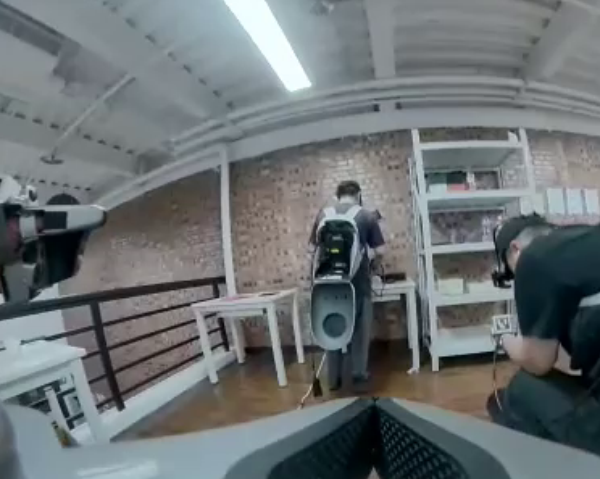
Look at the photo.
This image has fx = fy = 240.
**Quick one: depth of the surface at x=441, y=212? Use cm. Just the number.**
190.8

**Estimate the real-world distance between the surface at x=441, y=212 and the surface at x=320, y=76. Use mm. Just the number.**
1722

